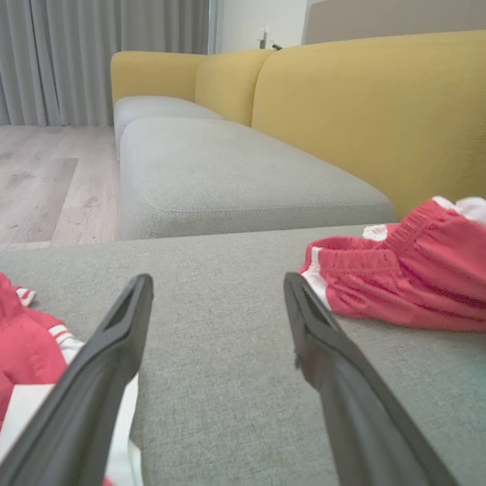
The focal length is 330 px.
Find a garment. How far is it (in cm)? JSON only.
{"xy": [424, 270], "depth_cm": 24.3}
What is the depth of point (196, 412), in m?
0.180
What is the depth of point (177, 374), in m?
0.201
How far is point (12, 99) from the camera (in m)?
2.936
